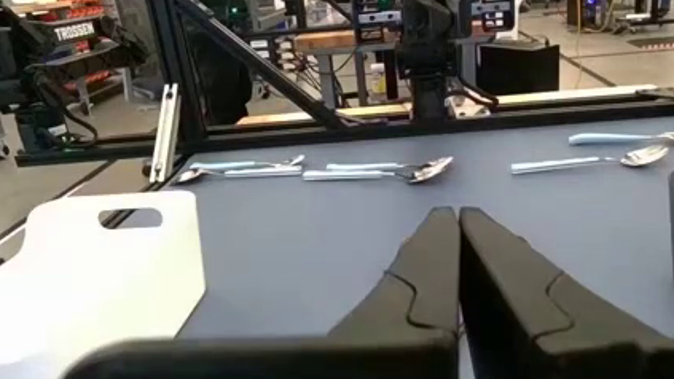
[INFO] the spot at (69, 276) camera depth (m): 0.460
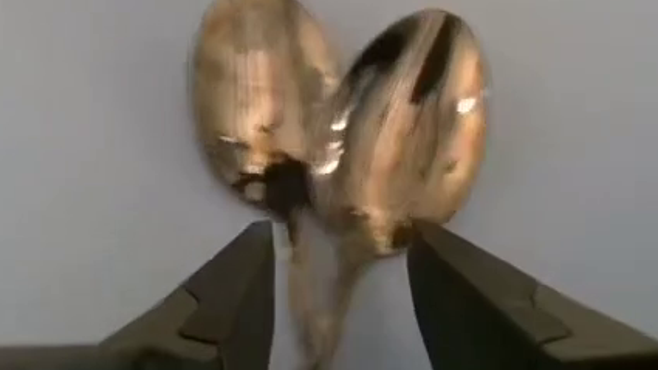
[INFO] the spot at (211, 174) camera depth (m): 0.144
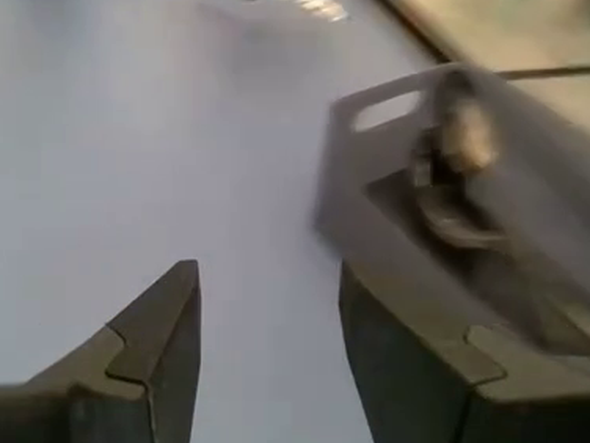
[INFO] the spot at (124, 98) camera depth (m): 0.393
